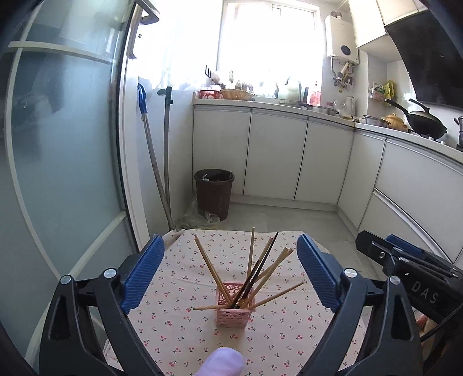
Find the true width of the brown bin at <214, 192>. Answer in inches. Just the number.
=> 8.5
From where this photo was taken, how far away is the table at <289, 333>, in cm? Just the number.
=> 29.5
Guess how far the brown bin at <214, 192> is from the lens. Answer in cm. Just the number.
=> 106.0
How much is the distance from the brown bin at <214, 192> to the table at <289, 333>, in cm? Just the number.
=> 85.8
